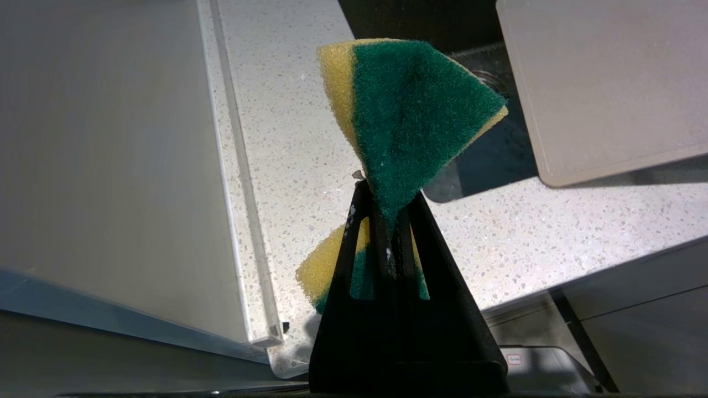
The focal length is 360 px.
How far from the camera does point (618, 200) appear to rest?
33.1 centimetres

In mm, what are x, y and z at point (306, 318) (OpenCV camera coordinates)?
(-42, 98, 308)

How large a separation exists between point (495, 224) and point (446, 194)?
53 millimetres

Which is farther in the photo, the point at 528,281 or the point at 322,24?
the point at 322,24

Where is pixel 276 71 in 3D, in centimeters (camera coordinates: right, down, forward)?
(-9.4, -15.9, 42.7)

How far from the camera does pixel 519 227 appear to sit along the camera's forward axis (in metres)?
0.32

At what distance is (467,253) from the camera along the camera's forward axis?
315 mm

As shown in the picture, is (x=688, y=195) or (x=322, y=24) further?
(x=322, y=24)

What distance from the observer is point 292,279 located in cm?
32.4

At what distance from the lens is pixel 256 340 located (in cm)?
29.1

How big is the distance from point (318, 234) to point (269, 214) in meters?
0.05

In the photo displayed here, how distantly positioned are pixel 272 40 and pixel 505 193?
13.26 inches

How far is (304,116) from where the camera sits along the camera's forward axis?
397mm

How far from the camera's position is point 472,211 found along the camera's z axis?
33.1 cm

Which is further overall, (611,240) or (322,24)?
(322,24)

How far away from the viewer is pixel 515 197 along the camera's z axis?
336 mm

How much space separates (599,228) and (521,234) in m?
0.07
